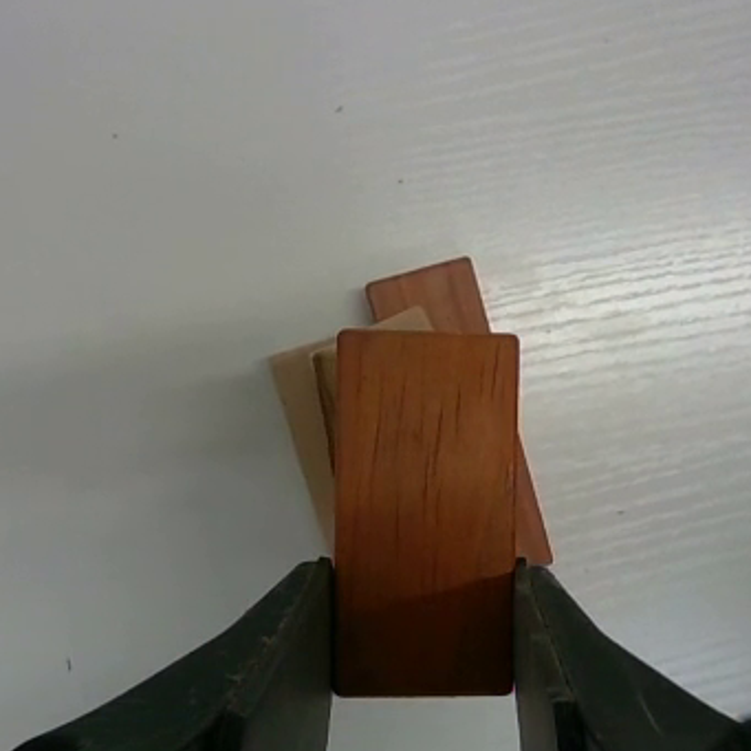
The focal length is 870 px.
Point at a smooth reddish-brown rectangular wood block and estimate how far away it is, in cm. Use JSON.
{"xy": [426, 399], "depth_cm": 13.9}
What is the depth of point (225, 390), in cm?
24.8
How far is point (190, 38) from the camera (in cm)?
23.5
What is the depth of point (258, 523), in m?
0.253
